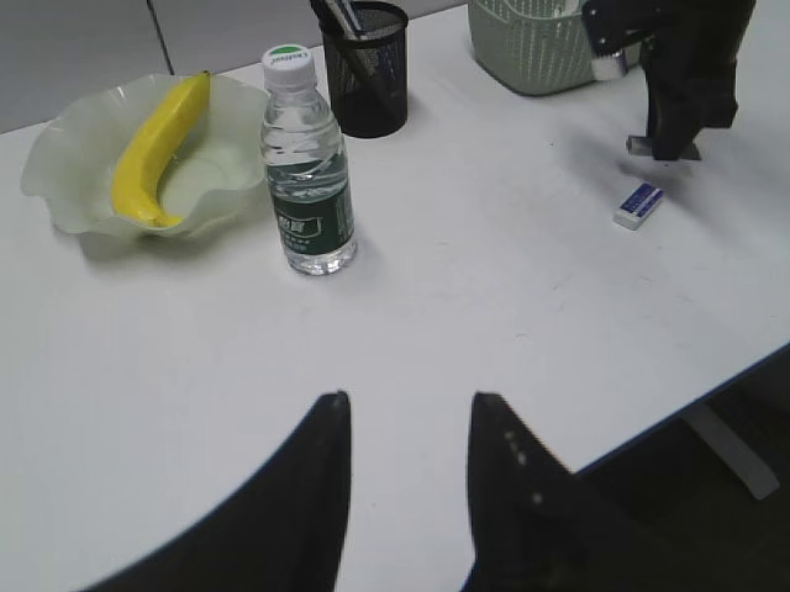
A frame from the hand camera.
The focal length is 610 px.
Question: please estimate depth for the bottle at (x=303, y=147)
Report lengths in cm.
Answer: approximately 39.8 cm

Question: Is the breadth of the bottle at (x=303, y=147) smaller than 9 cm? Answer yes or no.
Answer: yes

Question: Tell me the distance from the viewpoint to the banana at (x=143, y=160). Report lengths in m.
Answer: approximately 0.527 m

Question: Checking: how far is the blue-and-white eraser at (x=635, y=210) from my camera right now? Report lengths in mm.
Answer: approximately 505 mm

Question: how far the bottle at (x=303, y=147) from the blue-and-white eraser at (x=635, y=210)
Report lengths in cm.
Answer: approximately 28.2 cm

